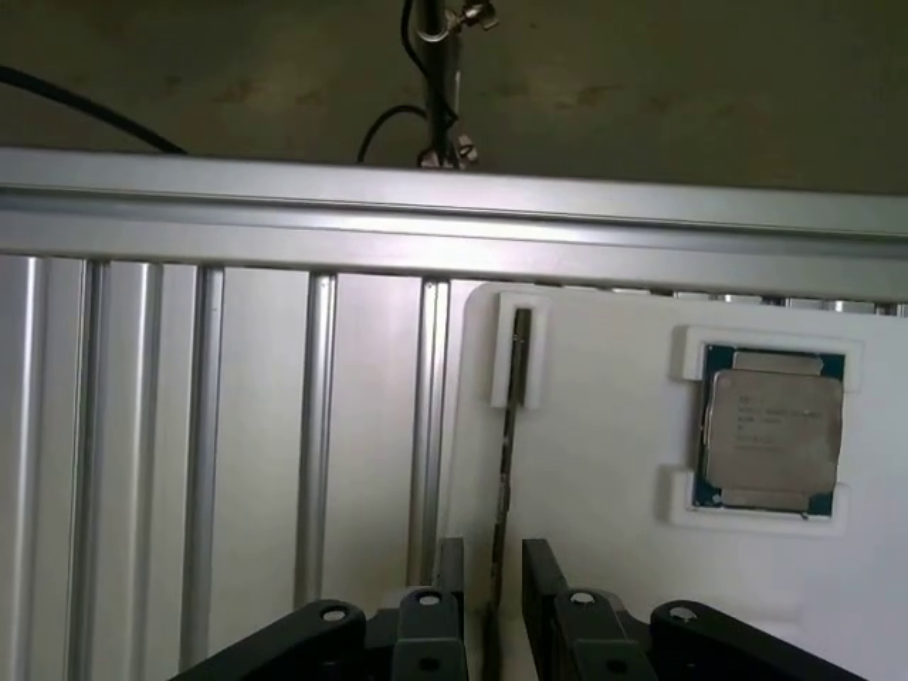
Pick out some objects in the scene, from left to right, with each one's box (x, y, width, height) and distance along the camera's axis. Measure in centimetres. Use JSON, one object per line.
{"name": "white plastic tray", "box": [443, 285, 465, 396], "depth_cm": 18.8}
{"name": "silver CPU processor", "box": [701, 352, 143, 162], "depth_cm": 17.5}

